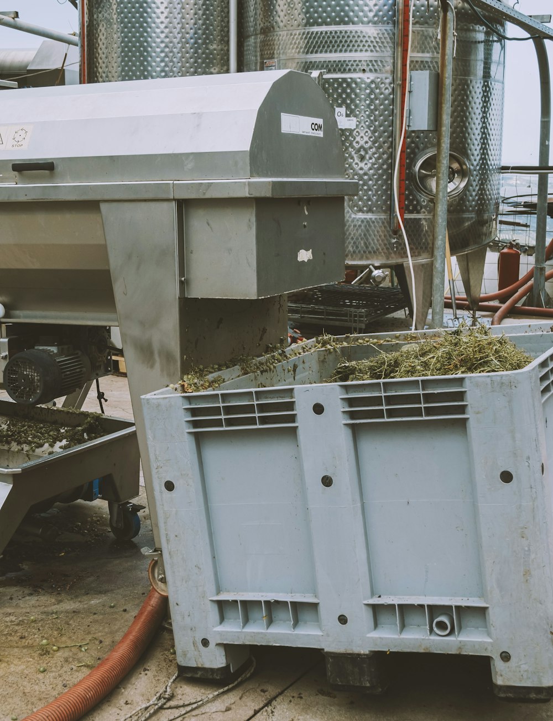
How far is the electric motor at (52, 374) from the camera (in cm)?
234.0
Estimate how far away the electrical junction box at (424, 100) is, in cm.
375.4
